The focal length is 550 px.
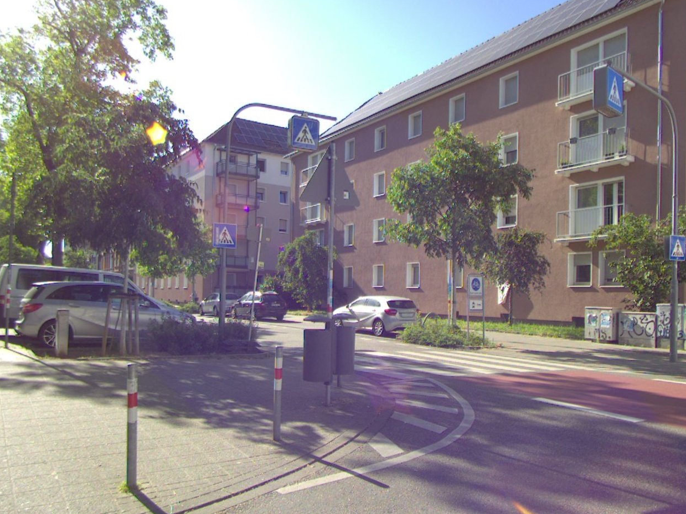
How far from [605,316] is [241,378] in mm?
13946

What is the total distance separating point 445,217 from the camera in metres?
18.5

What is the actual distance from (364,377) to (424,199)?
1061 cm

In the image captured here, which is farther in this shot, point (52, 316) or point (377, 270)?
point (377, 270)

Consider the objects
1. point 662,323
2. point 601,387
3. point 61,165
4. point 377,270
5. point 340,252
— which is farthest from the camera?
point 340,252

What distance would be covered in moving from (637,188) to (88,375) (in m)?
20.4

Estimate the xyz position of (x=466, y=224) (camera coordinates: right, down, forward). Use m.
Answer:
(4.01, -1.01, 18.08)

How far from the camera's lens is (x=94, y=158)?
416 inches

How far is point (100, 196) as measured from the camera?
37.3ft

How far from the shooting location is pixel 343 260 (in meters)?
37.4

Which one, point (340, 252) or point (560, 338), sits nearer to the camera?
point (560, 338)

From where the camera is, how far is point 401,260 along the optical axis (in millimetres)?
32416

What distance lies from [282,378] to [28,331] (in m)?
7.18

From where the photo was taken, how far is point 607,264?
18.2 metres

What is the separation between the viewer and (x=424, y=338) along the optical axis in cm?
1719

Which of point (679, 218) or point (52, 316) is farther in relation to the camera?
point (679, 218)

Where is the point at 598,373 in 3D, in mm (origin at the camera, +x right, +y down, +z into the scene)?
(4755, 2095, 10245)

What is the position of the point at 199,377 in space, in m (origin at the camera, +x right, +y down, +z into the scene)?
(-2.22, 1.77, 8.20)

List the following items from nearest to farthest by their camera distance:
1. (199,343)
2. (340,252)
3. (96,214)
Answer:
(96,214), (199,343), (340,252)

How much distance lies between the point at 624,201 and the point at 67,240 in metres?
19.7

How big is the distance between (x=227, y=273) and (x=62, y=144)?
43018mm

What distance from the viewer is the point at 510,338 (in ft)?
57.3

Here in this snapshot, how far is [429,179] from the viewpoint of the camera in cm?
1753
